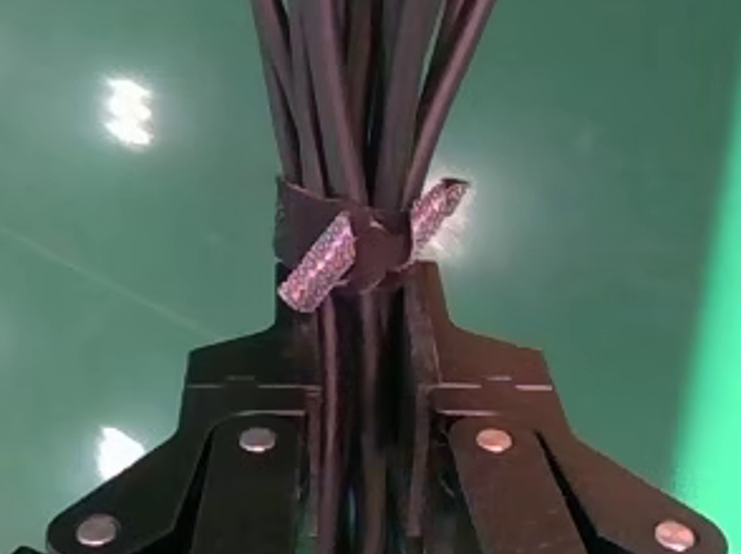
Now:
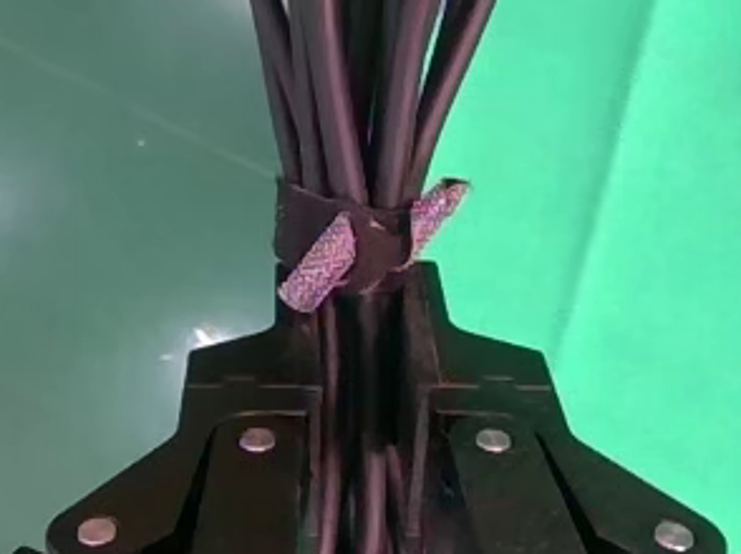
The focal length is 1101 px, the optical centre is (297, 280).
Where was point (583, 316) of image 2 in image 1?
out of view
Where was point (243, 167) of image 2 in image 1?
hidden
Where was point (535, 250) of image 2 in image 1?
out of view
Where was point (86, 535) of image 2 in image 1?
on the gripper
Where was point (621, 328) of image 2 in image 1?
out of view
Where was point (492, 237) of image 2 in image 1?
out of view
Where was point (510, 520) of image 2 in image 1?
on the gripper
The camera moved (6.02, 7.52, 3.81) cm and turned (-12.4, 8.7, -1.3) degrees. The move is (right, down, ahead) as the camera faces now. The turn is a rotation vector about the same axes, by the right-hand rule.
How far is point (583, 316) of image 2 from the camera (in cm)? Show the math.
Match in image 1: out of view, so can't triangulate
Depth ≈ 43.4 cm
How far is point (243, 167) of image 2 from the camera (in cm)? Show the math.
Match in image 1: hidden, so can't triangulate
Depth ≈ 51.2 cm
